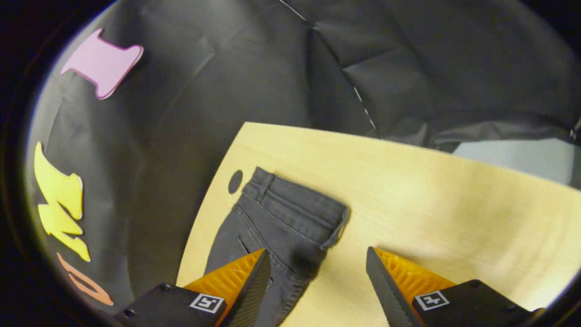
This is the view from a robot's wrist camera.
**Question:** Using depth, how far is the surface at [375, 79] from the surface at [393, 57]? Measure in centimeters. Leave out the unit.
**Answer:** 12.9

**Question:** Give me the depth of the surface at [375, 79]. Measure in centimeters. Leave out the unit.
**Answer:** 63.6

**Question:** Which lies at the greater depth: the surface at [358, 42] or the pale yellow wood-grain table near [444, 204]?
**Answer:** surface at [358, 42]

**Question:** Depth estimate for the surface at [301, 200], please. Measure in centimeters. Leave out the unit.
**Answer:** 22.7

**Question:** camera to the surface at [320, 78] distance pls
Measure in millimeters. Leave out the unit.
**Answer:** 606

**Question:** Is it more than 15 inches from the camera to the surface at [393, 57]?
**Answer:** yep

